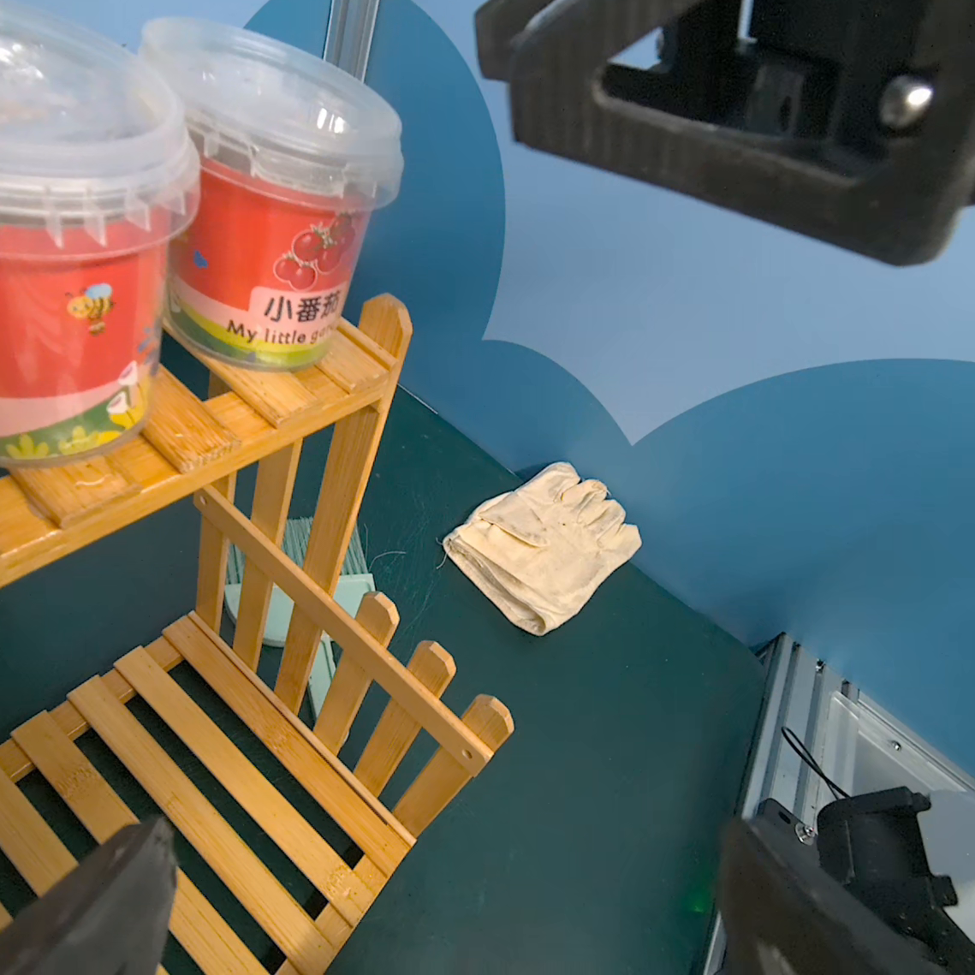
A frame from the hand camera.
Would the gripper have to move left or right to meet the container seen at (293, 127)? Reply in plain English. Left, as far as I can tell.
In this camera frame, is the container seen at (293, 127) above or below where the gripper is pointing, i.e. should it move up or down? Reply in plain English. That's a move up.
Along the gripper's forward direction, how far do the fingertips have left to the container seen at (293, 127)? Measure in m. Reply in plain English. 0.100 metres in the pointing direction.
